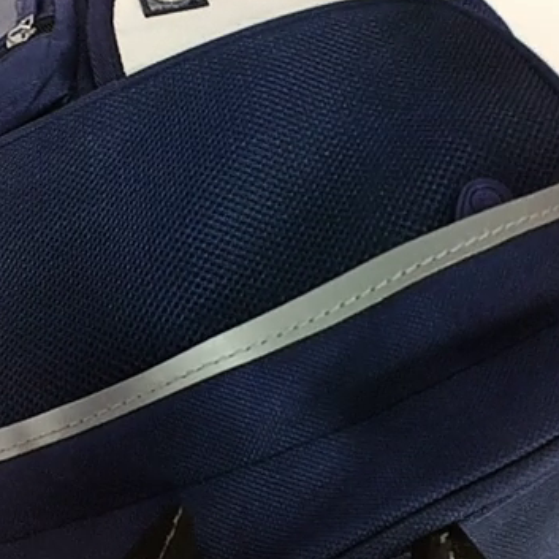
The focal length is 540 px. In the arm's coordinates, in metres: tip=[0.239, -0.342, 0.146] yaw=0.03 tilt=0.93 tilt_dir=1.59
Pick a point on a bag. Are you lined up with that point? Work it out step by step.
Bag: pixel (266, 315)
Where the gripper would land if lowered vertically: (312, 527)
Error right in the picture: about -0.011 m
Error up in the picture: about 0.046 m
Picture right, in the arm's axes = (cos(yaw), sin(yaw)) = (cos(0.03), sin(0.03)) = (1.000, 0.030)
Picture up, in the arm's axes = (-sin(yaw), cos(yaw)) = (-0.030, 1.000)
Move = error right * picture right + error up * picture up = -0.011 * (1.000, 0.030) + 0.046 * (-0.030, 1.000) = (-0.012, 0.046) m
Goal = tip + move = (0.239, -0.342) + (-0.012, 0.046) = (0.227, -0.296) m
Distance to move = sqrt((-0.012)^2 + 0.046^2) = 0.048 m
Lined up (within 0.02 m)? 0.048 >= 0.02, so no
